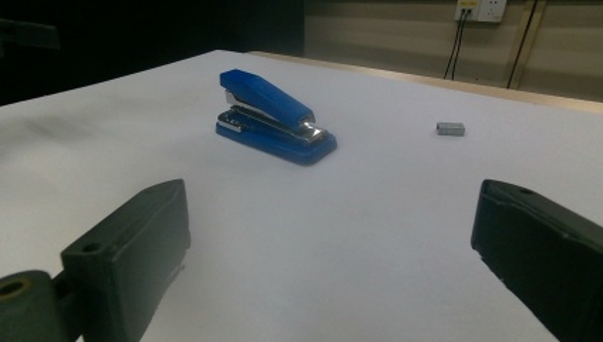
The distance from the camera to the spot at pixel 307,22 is 160.1 cm.
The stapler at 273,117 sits 28.9 cm from the camera.
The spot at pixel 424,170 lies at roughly 25.6 cm from the camera.
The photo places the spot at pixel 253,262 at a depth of 18.5 cm.
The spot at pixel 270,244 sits 19.7 cm from the camera.
